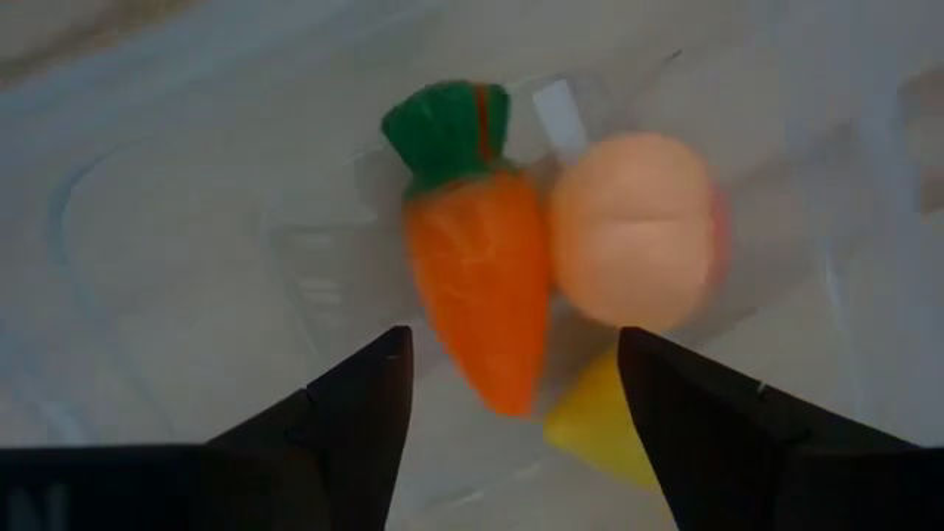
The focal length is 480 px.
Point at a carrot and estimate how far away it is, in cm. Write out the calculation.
Pixel: (474, 216)
Edge pixels: (412, 263), (546, 235)
Span in the image = sqrt((546 - 412)^2 + (263 - 235)^2) = 137 px
True span ≈ 3.6 cm
Depth = focal length * true span / span in the image = 480 * 3.6 / 137 = 12.6 cm
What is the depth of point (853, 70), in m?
0.164
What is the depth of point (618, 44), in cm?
15.2
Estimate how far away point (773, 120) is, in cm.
16.4
